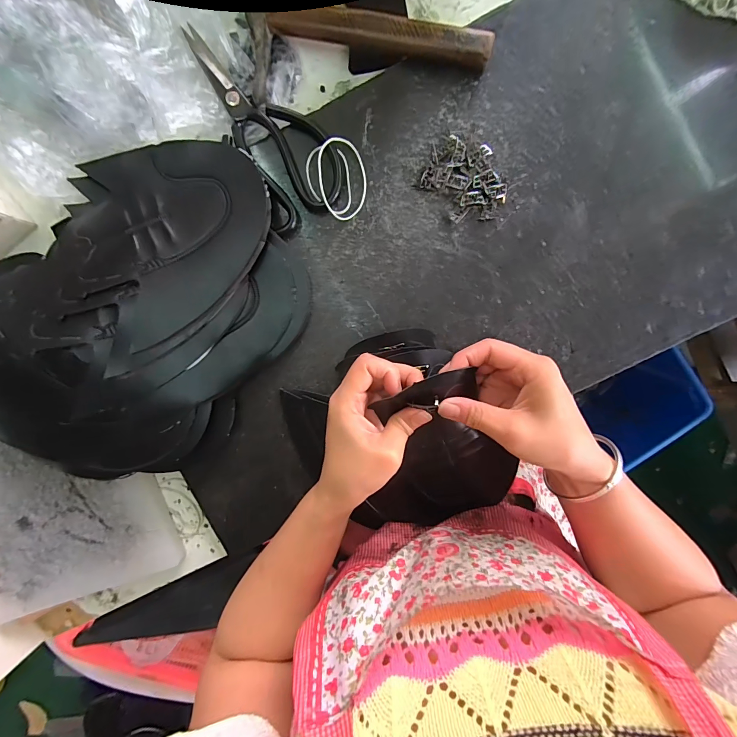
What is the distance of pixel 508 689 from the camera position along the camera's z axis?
0.19m

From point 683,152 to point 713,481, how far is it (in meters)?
1.25

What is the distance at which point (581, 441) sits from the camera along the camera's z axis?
0.24 meters

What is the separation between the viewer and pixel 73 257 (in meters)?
0.28

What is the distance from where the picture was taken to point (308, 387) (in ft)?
1.11

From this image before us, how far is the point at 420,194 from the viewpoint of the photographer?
0.32 metres

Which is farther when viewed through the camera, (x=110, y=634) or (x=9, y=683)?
(x=9, y=683)

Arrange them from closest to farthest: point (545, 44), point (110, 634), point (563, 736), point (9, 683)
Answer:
point (563, 736) < point (545, 44) < point (110, 634) < point (9, 683)

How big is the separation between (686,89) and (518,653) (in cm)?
46.6

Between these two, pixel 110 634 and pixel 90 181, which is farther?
pixel 110 634

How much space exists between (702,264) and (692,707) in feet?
1.13

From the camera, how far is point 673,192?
1.014 ft

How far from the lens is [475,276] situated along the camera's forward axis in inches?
12.75

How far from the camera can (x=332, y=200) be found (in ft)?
1.03

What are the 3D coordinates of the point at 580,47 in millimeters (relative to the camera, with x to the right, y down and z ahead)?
(187, -283, 301)

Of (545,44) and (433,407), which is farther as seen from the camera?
(545,44)

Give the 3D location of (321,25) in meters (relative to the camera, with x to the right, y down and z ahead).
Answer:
(-0.040, -0.292, 0.291)

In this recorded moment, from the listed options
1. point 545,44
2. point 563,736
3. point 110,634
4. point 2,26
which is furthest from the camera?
point 110,634

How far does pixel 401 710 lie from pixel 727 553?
1490mm

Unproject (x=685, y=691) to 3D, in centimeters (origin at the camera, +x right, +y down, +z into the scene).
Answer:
(15.7, 16.0, 16.9)

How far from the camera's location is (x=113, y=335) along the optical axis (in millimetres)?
273

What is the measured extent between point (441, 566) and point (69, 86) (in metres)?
0.45

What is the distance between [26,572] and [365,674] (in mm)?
374
